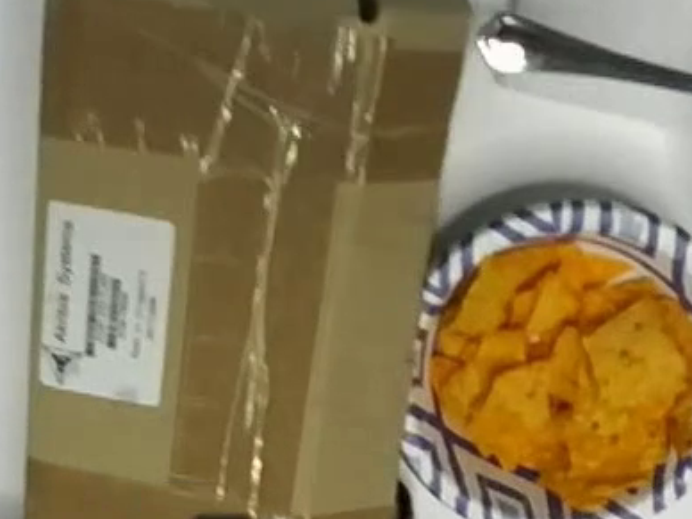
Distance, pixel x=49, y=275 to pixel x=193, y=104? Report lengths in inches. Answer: approx. 3.6 inches
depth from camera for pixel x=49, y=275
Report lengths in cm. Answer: approx. 51.0 centimetres
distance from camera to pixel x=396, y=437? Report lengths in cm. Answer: approx. 52.7 centimetres
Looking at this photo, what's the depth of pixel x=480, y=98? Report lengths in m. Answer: approx. 0.537 metres
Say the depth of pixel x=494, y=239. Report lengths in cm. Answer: approx. 52.0 centimetres
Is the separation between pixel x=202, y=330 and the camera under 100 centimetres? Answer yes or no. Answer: yes
